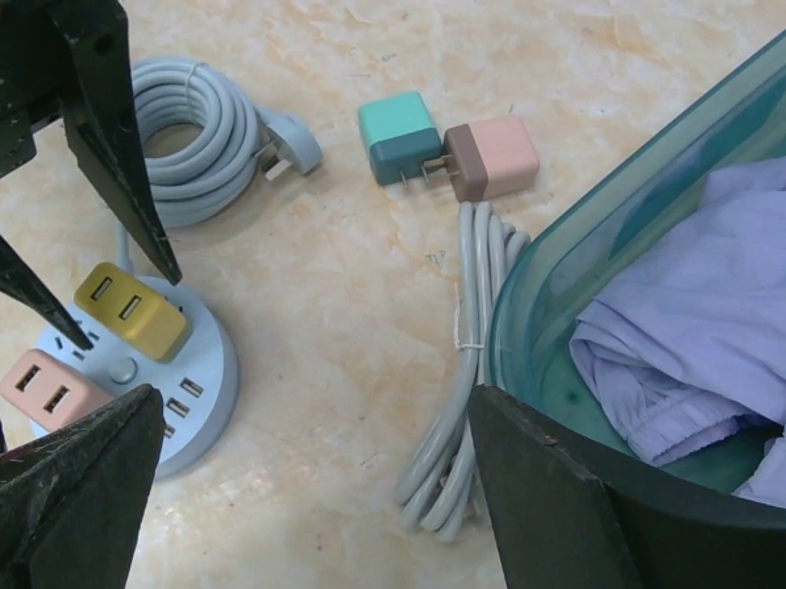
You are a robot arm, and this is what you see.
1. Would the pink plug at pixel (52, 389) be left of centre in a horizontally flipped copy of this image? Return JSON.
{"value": "no"}
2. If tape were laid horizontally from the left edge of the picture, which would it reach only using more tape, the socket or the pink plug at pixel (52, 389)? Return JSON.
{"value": "the socket"}
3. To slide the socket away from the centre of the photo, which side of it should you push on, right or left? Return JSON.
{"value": "right"}
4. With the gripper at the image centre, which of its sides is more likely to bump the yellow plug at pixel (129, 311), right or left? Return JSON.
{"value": "left"}
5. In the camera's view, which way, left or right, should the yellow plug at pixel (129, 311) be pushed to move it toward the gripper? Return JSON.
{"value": "right"}
